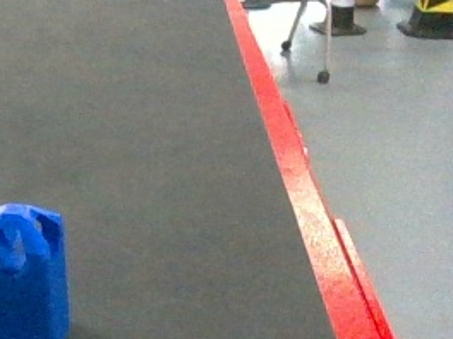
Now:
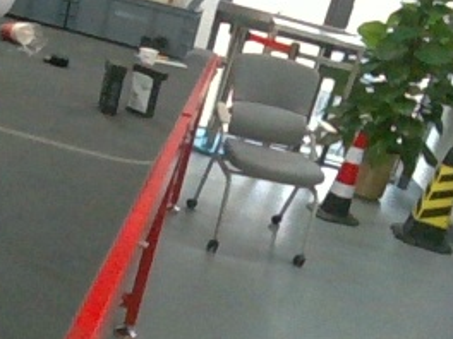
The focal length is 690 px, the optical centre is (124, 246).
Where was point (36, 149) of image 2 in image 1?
out of view
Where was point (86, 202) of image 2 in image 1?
[180, 11]
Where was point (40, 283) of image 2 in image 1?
[191, 78]
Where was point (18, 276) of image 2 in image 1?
[166, 78]
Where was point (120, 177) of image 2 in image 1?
out of view
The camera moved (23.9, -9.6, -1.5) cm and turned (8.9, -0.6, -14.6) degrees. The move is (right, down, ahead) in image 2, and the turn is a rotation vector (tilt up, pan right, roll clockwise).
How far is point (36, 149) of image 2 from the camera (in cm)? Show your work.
Match in image 1: out of view, so can't triangulate
Depth ≈ 138.6 cm
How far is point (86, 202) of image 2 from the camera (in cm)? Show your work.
Match in image 1: (180, 11)
Lens distortion: small
Corrected for the turn = (180, 11) rotated by (-8.9, 0.6, 14.6) degrees = (227, 146)
Disparity in x = 227 - 86 = 141 px
Pixels from centre = 227 - 124 = 103 px
Depth = (focal length × move right - pixels from centre × move ahead) / disparity = (690 × 23.9 - 103 × (-1.5)) / 141 = (16491 - (-154.5)) / 141 = 16645.5 / 141 = 118.1 cm
